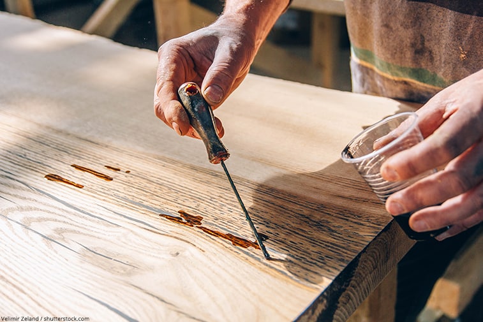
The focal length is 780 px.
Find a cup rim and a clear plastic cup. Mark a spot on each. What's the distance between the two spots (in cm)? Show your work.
Cup rim: at (385, 146), depth ≈ 64.4 cm
Clear plastic cup: at (379, 152), depth ≈ 64.1 cm
Difference across the image ≈ 0.7 cm
Depth difference = 64.4 - 64.1 = 0.3 cm
Distance = √(difference across the image² + depth difference²) = √(0.7² + 0.3²) = 0.8 cm
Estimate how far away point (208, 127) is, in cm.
74.4
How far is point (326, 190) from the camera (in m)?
0.784
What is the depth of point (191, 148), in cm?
88.2
